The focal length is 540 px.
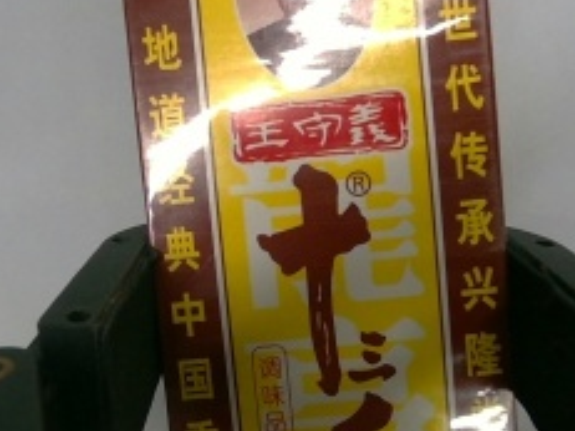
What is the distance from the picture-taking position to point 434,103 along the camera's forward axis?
78mm

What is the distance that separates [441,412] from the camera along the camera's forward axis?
7.9cm

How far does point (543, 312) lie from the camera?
0.074 m

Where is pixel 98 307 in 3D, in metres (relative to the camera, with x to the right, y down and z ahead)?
(-0.023, 0.011, 0.063)

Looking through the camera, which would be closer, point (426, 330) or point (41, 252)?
point (426, 330)

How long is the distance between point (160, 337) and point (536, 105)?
3.28 inches

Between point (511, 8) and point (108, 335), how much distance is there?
95mm

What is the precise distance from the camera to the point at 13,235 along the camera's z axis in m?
0.114

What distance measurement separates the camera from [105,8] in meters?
0.110

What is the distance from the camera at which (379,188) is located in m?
0.078

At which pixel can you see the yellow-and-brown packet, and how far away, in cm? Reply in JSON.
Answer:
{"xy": [319, 242], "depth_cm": 7.8}

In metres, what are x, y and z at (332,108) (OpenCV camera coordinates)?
(0.006, -0.015, 0.077)

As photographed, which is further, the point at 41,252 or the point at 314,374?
the point at 41,252

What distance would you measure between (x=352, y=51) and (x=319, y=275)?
0.032 metres

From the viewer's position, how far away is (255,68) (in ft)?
0.253

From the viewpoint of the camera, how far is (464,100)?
0.255ft

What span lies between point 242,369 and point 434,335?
1.12 inches
